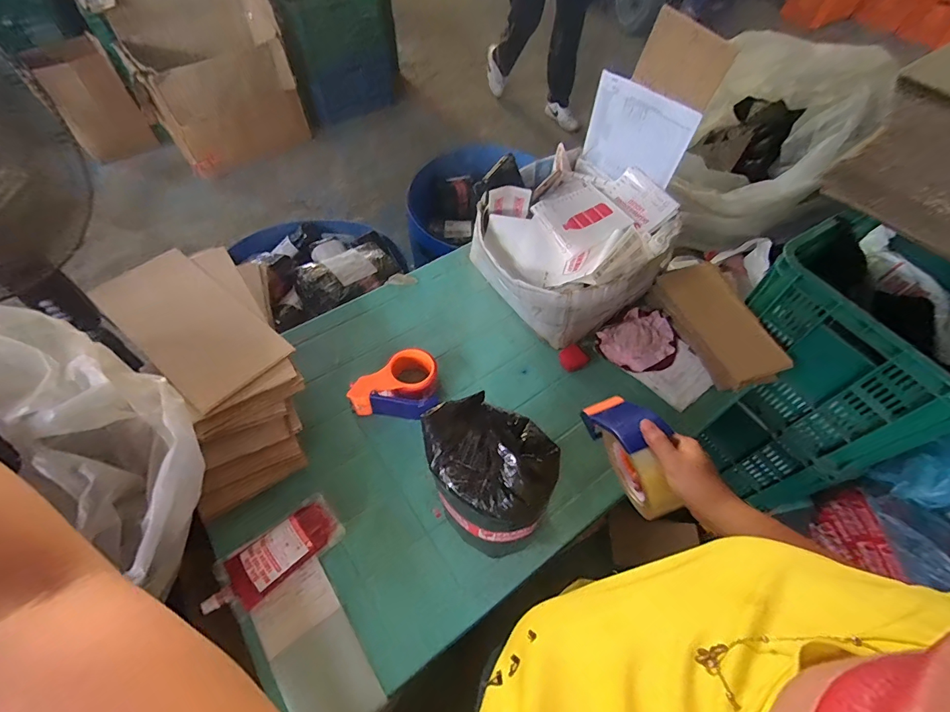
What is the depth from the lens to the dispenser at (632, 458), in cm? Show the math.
Edge pixels: (609, 397), (677, 510)
Real span across the line of sight ≈ 16.8 cm
Span in the image = √((677 - 609)² + (510 - 397)²) = 132 px
Focal length ≈ 430 px
Distance = focal length · real span / span in the image = 430 · 16.8 / 132 = 54.7 cm
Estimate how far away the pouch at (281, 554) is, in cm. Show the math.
Edge pixels: (204, 612), (332, 510)
Real span across the line of sight ≈ 23.1 cm
Span in the image = √((332 - 204)² + (612 - 510)²) = 164 px
Distance = focal length · real span / span in the image = 430 · 23.1 / 164 = 60.6 cm
